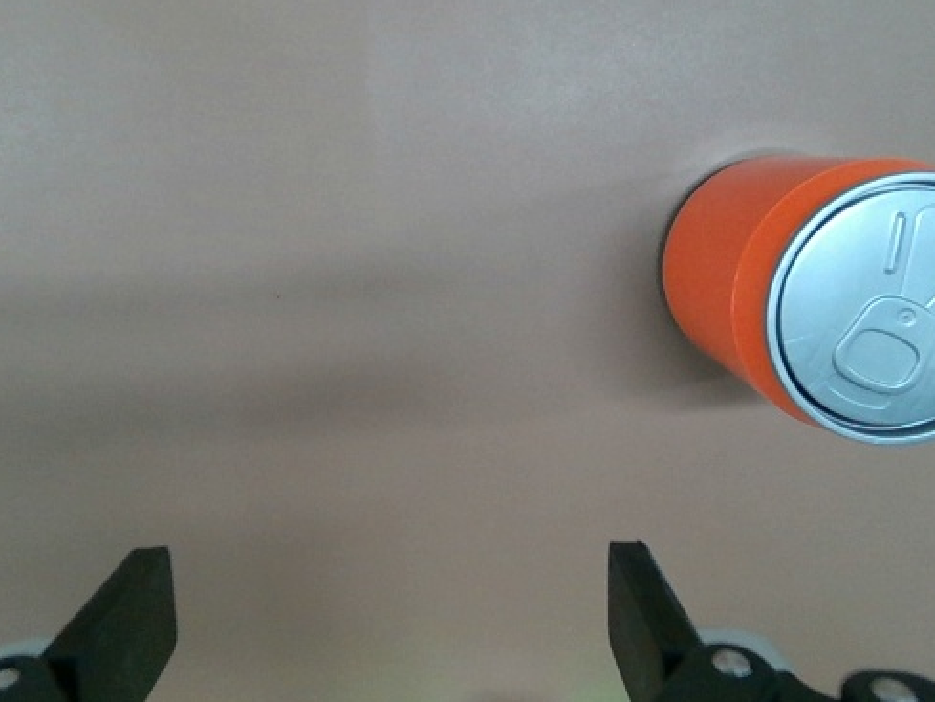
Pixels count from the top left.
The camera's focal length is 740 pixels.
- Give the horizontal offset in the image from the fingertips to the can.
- 26.3 centimetres to the right
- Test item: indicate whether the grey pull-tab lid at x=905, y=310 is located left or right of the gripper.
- right
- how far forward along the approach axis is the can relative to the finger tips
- 26.9 centimetres
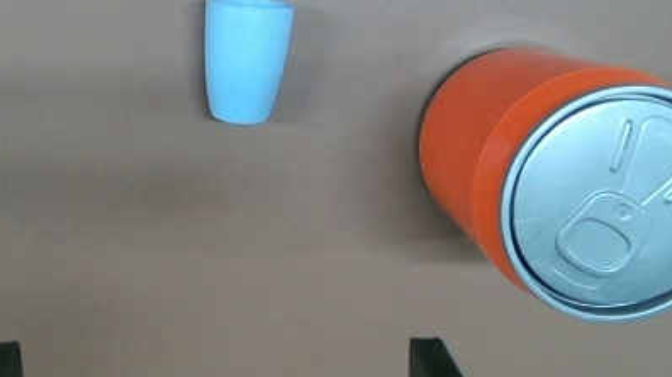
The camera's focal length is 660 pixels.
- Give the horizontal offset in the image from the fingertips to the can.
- 23.2 centimetres to the right
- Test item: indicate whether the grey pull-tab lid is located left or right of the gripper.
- right
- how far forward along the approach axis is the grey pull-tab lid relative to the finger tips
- 26.4 centimetres
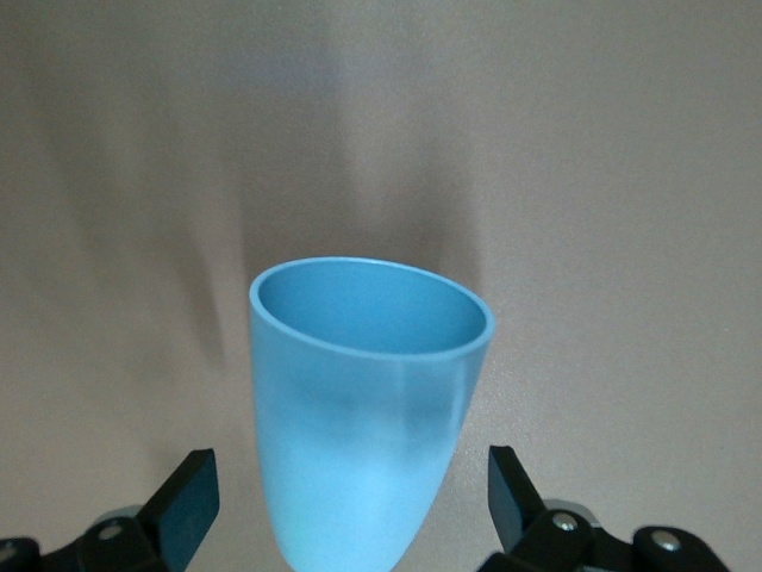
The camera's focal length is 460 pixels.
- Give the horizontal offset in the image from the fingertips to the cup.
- 0.1 centimetres to the left
